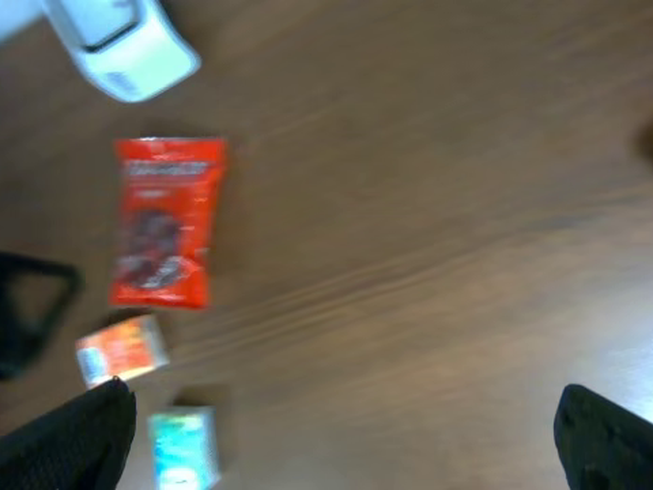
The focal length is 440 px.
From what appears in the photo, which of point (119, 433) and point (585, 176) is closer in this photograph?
point (119, 433)

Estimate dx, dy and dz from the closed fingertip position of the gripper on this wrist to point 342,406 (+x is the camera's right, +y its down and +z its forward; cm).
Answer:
(1.2, 11.5, 31.5)

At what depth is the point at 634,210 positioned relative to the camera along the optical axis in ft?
1.13

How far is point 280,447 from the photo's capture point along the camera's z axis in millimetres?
425

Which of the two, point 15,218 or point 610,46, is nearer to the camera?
point 610,46

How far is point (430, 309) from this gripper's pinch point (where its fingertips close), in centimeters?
30.7

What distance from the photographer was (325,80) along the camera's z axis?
41.2 cm

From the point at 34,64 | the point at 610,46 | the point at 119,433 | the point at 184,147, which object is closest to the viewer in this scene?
the point at 119,433

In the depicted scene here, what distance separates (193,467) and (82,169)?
32.8cm

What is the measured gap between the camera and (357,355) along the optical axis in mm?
406

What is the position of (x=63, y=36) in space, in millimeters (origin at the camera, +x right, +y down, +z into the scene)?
(-235, -187, 401)

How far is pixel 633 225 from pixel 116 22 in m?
0.47

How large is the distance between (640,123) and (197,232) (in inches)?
15.36

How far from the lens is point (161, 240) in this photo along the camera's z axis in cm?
42.3

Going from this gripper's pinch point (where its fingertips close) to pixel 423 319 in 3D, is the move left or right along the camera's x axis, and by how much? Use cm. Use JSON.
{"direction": "right", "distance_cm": 8.3}

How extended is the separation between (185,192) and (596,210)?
362mm

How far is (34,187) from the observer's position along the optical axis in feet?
1.64

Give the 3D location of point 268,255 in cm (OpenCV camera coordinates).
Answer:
(-5.5, 1.0, 42.7)

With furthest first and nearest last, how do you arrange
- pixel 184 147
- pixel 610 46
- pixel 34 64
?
pixel 34 64 > pixel 184 147 > pixel 610 46

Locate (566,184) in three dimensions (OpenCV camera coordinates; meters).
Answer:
(0.200, -0.050, 0.359)

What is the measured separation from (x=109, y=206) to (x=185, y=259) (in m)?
0.13

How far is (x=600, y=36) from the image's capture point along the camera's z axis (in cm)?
35.2

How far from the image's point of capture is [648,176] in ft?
1.12

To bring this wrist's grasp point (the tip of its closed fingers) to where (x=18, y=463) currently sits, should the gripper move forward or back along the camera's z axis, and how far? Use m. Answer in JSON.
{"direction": "back", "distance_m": 0.030}

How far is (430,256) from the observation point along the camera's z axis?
1.272 ft

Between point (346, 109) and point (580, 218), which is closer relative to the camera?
point (580, 218)

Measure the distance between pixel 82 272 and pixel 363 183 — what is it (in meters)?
0.32
